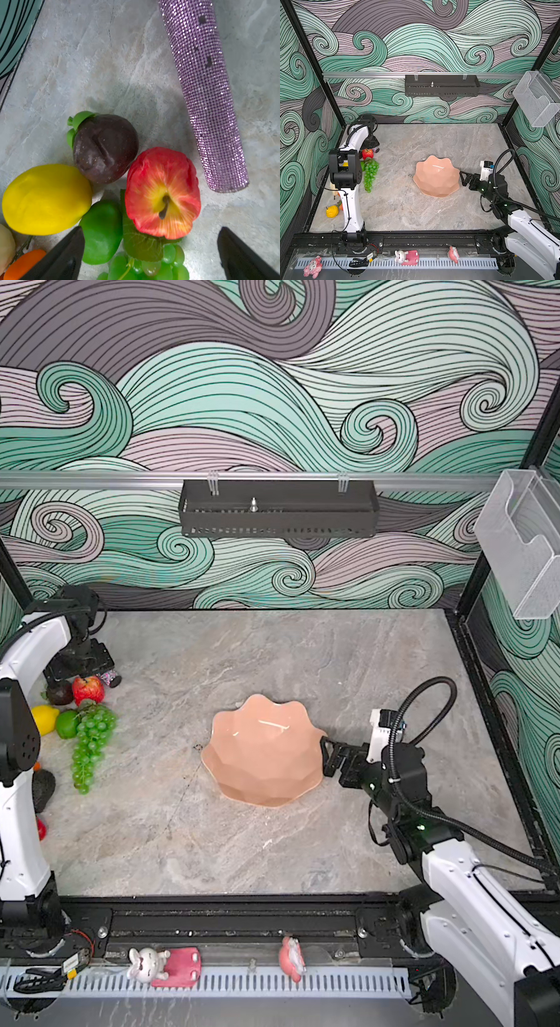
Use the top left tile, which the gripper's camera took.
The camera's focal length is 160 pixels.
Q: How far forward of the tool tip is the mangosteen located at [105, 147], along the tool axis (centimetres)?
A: 5.1 cm from the fingertips.
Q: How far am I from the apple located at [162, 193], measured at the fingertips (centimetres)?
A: I'd put it at 2.9 cm.
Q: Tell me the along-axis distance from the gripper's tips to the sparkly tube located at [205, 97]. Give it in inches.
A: 2.7 in forward.
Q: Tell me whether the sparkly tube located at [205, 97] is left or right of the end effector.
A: It's right for the sparkly tube located at [205, 97].
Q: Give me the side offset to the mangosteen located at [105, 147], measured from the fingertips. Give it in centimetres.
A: I'd say 3.5 cm left.
